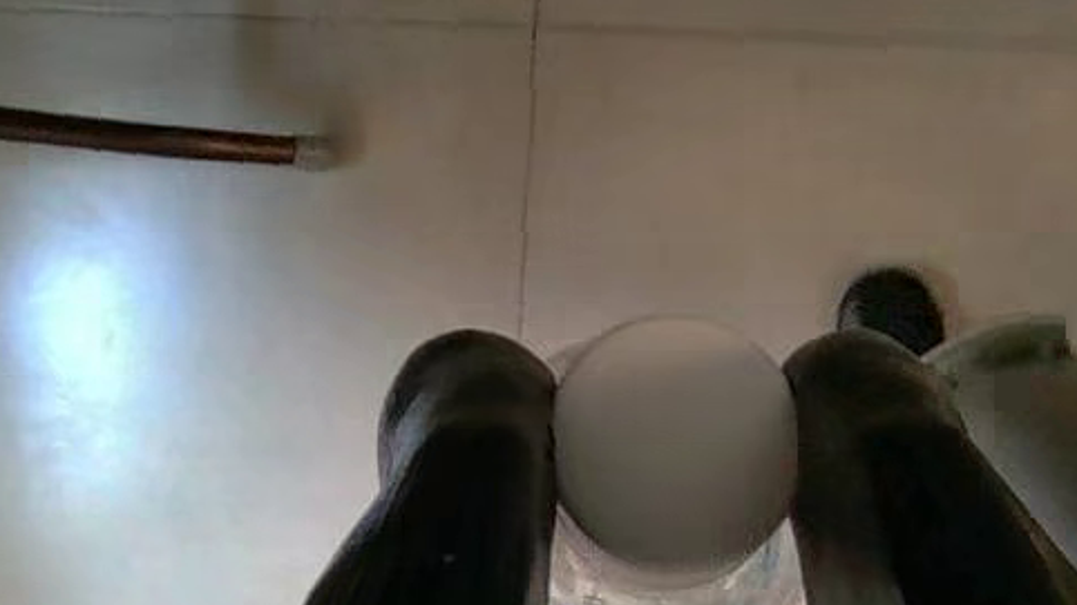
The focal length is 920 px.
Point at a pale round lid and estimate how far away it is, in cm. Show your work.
Position in the image: (678, 463)
Opposite edges: (675, 320), (675, 572)
Apparent span = 572 - 320 = 252 px
Real span: about 2.5 cm
Distance from the camera = focal length * real span / apparent span = 920 * 2.5 / 252 = 9.1 cm
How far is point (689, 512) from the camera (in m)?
0.090
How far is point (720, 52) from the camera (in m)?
0.627
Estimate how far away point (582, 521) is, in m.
0.090
